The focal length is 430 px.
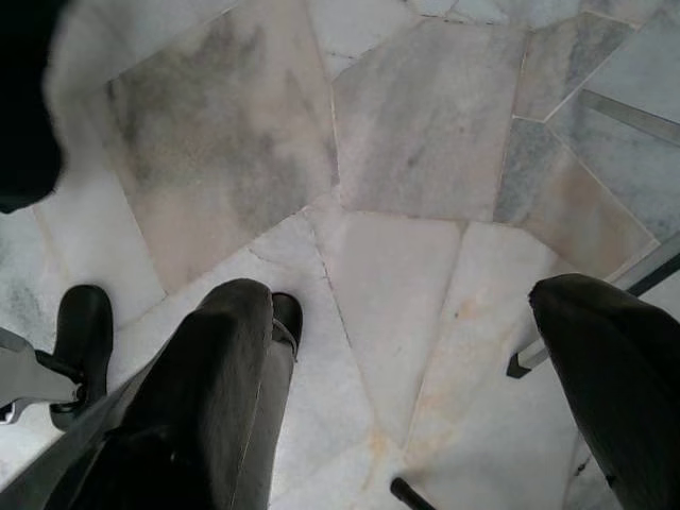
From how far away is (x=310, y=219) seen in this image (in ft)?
2.042

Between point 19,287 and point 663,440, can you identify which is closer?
point 663,440

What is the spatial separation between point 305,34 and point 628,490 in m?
0.662

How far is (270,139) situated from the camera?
61.8cm

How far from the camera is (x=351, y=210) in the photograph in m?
0.628

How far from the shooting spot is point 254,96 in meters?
0.616

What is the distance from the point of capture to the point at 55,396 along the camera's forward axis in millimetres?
495

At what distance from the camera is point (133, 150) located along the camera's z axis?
1.967 feet

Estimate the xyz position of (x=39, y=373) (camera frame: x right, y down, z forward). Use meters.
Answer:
(-0.326, 0.137, 0.467)

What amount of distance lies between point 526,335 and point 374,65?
462mm

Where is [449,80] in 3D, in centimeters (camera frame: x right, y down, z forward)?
(16.5, -25.1, 64.5)

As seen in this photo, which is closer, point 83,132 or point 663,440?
point 663,440

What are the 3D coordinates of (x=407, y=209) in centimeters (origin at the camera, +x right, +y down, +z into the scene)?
(9.9, -5.6, 63.5)

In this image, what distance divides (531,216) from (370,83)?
0.314 metres

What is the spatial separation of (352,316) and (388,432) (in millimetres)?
180

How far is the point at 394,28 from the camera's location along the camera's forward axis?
25.10 inches

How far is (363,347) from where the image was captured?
2.057ft

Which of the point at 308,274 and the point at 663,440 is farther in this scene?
the point at 308,274

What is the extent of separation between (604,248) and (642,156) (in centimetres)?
15.7

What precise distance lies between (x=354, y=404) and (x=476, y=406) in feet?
0.601

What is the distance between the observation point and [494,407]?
25.24 inches
